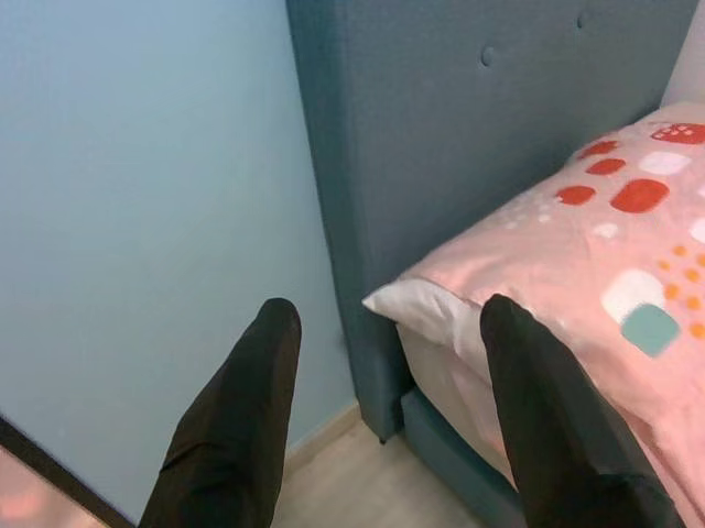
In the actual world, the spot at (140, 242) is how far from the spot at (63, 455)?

31.4 centimeters

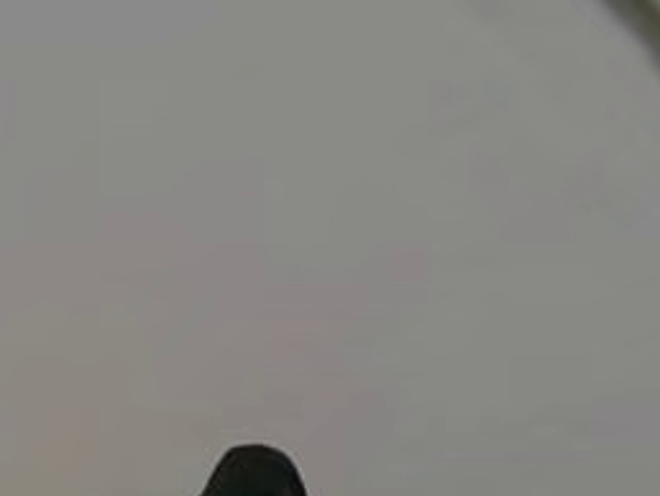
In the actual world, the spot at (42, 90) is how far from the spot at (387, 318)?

12.3 centimeters

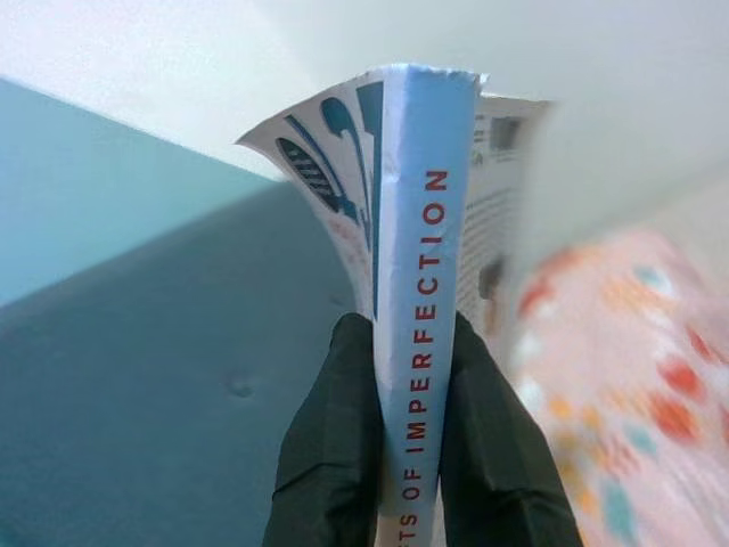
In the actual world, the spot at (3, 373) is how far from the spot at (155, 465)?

15.5 centimeters

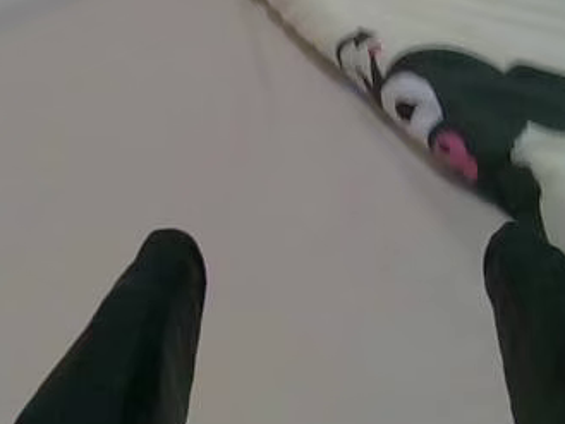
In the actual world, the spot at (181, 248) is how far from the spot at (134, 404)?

3.5 centimeters

